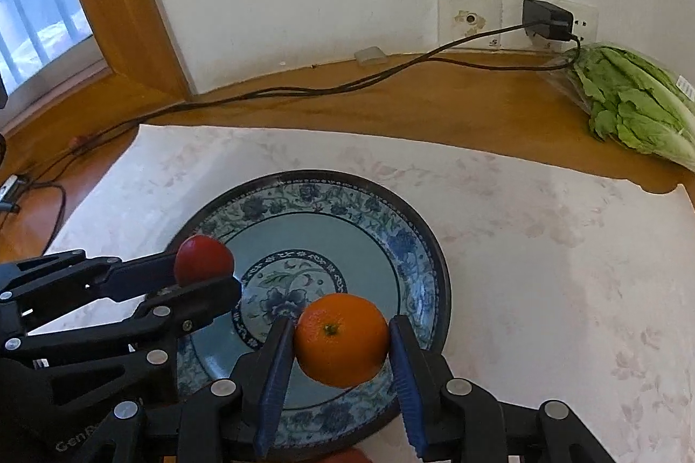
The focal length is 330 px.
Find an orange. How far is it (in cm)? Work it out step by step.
Position in the image: (341, 334)
Edge pixels: (296, 325), (386, 355)
Apparent size = sqrt((386 - 296)^2 + (355 - 325)^2) = 95 px
Real size ≈ 3.3 cm
Distance = focal length * real size / apparent size = 330 * 3.3 / 95 = 11.5 cm
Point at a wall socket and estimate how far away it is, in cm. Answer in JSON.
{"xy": [466, 11], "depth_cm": 32.4}
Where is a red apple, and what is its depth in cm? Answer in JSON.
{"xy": [203, 258], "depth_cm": 14.9}
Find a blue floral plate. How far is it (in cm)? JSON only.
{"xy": [305, 236], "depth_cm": 20.7}
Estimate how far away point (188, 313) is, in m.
0.120
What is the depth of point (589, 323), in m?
0.150
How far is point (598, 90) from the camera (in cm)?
24.6
